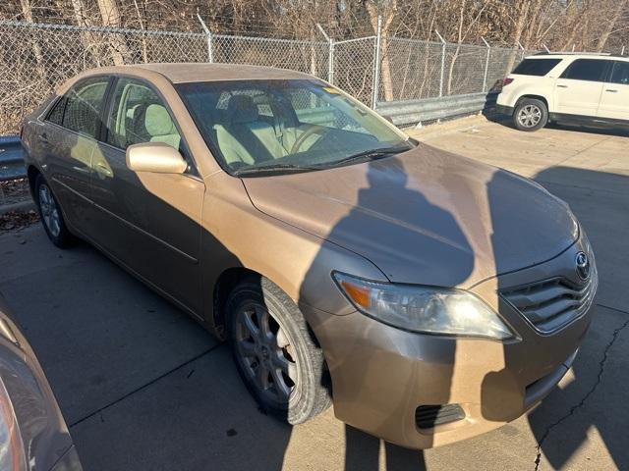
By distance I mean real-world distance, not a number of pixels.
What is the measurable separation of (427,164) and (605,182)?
5.52 metres

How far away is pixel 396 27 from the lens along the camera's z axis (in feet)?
45.4

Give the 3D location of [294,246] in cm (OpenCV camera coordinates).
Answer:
(-9, 5, 212)

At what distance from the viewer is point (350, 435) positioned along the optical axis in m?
2.39

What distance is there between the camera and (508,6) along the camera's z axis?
1609 centimetres

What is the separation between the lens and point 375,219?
221 cm

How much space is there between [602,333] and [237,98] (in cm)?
284

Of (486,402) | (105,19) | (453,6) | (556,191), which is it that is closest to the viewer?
(486,402)

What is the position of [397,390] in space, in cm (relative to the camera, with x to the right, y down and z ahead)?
(32, 60, 188)

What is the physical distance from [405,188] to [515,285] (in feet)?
2.67

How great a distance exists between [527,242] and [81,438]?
2324 millimetres

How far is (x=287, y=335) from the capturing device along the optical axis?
7.27 ft

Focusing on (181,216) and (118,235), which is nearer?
(181,216)

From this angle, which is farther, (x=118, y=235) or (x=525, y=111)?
(x=525, y=111)

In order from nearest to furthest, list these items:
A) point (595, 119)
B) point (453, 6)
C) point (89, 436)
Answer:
1. point (89, 436)
2. point (595, 119)
3. point (453, 6)

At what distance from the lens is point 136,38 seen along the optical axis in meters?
8.02

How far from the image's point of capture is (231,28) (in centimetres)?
1199

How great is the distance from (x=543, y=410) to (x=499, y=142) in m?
8.79

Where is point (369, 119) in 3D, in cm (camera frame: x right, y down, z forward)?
(41, -87, 366)

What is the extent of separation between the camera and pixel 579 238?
246cm

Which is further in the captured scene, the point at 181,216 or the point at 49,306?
the point at 49,306

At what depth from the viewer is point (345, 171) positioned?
276cm

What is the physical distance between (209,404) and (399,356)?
1.26 m
